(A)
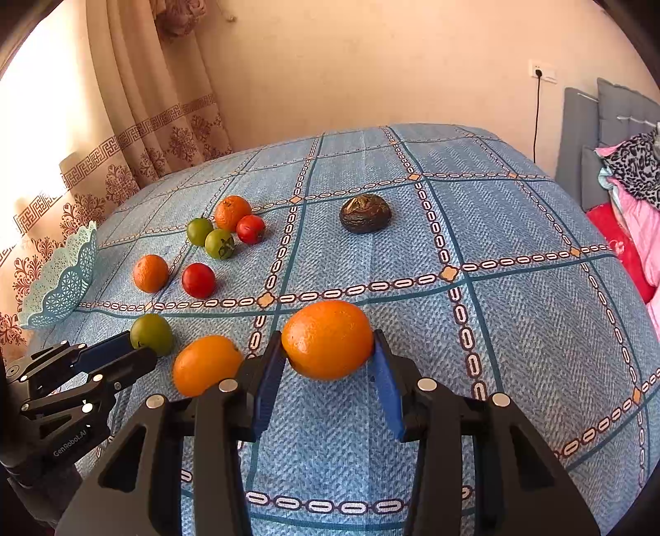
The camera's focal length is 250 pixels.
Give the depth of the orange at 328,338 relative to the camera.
About 4.0 inches from the camera.

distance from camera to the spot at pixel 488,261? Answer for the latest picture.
The camera is 6.0 inches from the spot at pixel 488,261.

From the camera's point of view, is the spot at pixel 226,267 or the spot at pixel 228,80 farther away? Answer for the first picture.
The spot at pixel 228,80 sits farther back.

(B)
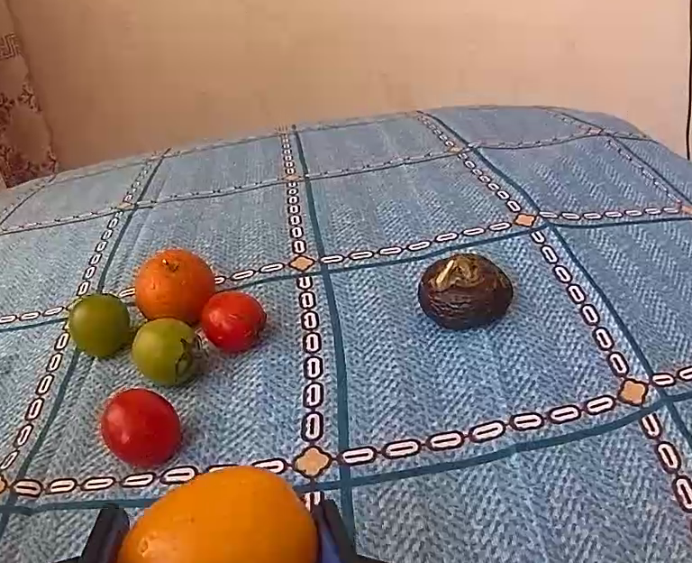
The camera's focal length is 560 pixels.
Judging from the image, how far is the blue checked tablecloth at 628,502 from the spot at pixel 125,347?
approx 8.8 inches

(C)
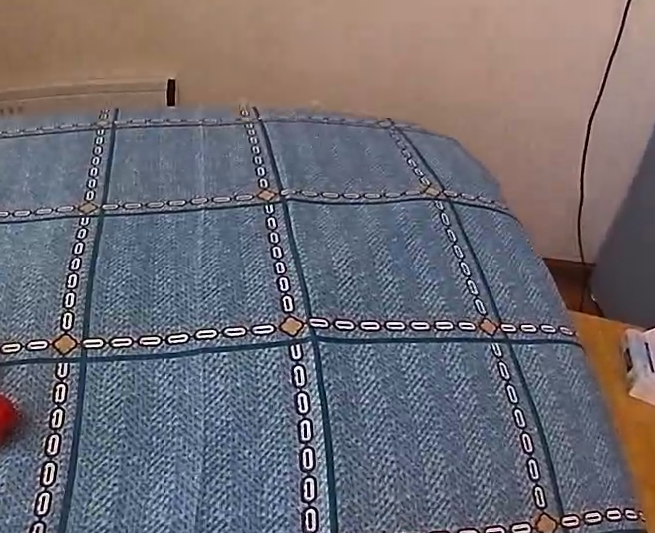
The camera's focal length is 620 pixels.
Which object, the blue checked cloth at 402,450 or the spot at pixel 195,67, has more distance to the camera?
The spot at pixel 195,67 is deeper.

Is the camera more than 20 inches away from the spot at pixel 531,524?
No.

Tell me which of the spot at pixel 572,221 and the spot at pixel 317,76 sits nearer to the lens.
Should be the spot at pixel 317,76.

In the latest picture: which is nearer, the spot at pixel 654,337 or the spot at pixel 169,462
Looks like the spot at pixel 169,462.

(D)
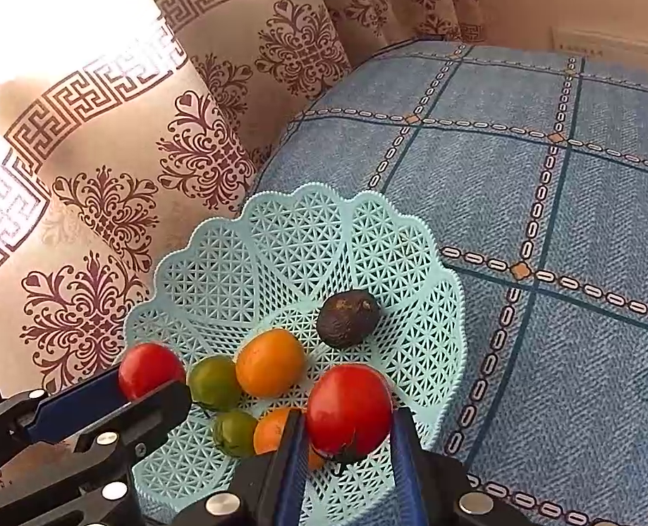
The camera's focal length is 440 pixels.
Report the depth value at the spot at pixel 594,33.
Around 30.3 inches.

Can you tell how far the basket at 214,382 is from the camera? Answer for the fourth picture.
9.9 inches from the camera.

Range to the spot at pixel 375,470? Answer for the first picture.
Close to 3.5 inches.

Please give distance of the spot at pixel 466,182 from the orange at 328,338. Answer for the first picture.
Roughly 8.9 inches.

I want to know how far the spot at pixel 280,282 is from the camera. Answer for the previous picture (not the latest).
The camera is 14.6 inches from the spot at pixel 280,282.

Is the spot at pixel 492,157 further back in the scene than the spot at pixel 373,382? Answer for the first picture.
Yes.

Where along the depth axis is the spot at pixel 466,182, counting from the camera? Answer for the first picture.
Around 8.9 inches.

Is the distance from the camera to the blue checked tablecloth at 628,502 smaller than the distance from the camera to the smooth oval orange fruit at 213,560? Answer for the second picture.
No.

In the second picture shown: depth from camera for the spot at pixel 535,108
Somewhere near 20.0 inches.

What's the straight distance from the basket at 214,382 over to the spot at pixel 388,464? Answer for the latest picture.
Approximately 4.6 inches.

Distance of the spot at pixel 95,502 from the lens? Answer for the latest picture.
Approximately 3.2 inches.

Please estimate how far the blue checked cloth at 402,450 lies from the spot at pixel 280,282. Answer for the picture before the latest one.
I get 4.9 inches.

